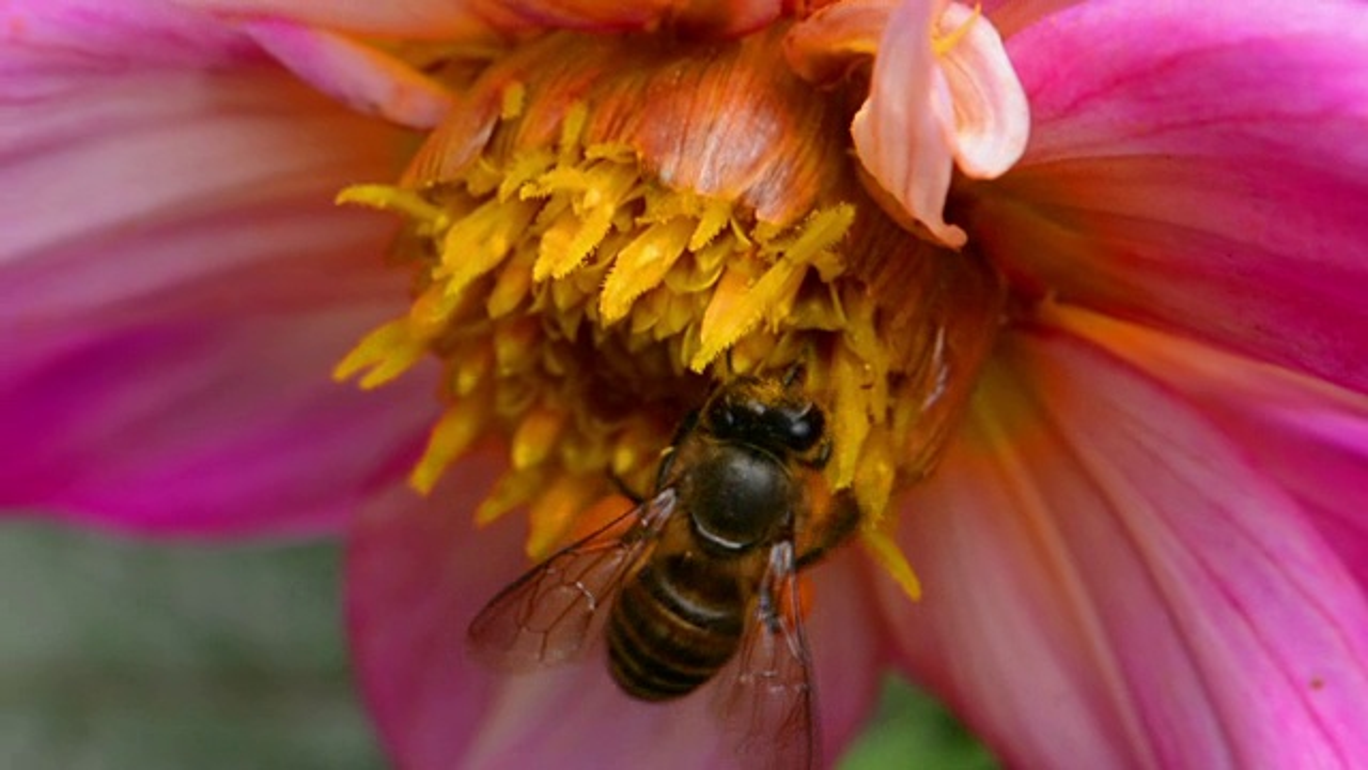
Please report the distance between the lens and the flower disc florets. 12.1 cm
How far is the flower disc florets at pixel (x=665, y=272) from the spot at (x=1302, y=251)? 2.2 cm
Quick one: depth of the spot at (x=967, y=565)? 13.5 cm
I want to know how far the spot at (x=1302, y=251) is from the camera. 11.3 cm
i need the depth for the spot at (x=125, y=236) 13.1 cm
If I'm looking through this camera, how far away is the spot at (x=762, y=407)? 12.3 cm
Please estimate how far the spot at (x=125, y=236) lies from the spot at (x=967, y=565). 3.4 cm
